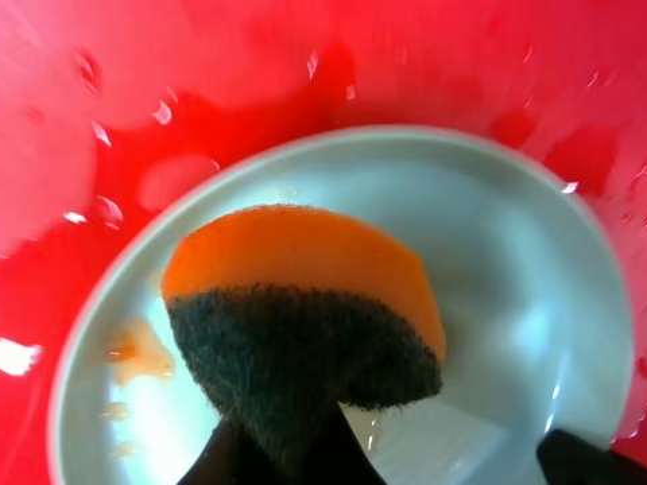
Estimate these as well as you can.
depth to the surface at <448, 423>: 17 cm
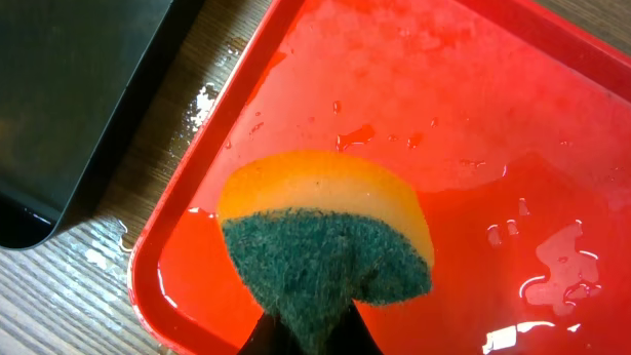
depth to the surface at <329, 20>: 22 cm
